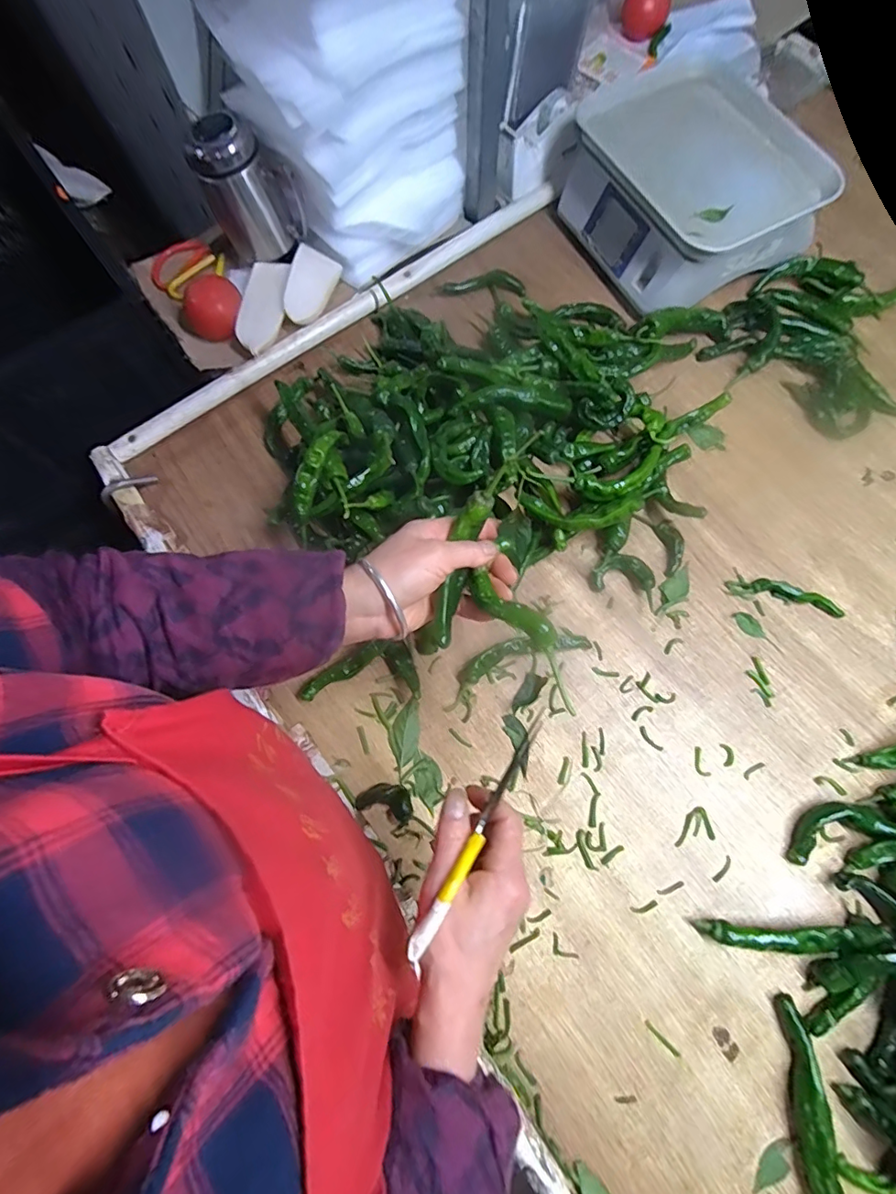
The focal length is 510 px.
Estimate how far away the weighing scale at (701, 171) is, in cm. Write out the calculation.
Opposite edges: (616, 81), (768, 269)
Real size ≈ 30.8 cm
Size in the image = sqrt((768 - 616)^2 + (269 - 81)^2) = 242 px
Depth = focal length * real size / size in the image = 510 * 30.8 / 242 = 64.9 cm
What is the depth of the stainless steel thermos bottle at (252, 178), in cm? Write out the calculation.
Opposite edges: (214, 112), (287, 260)
Real size ≈ 20.3 cm
Size in the image = sqrt((287 - 214)^2 + (260 - 112)^2) = 165 px
Depth = focal length * real size / size in the image = 510 * 20.3 / 165 = 62.7 cm
